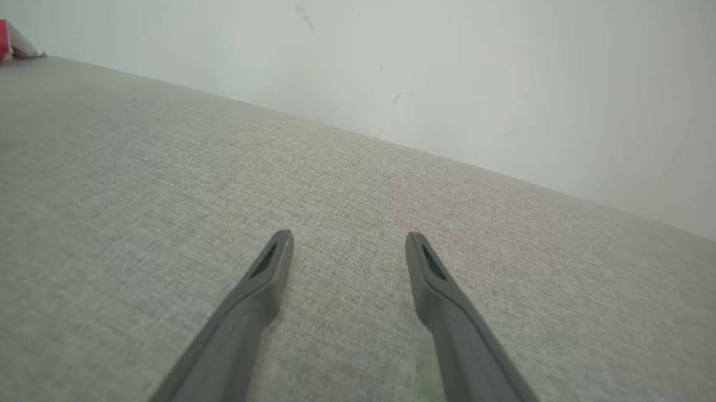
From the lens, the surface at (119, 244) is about 10.2 cm away.
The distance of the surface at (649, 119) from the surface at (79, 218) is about 55.0 cm.
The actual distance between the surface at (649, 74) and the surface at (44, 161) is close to 55.4 cm.
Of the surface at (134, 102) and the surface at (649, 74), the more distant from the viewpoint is the surface at (649, 74).
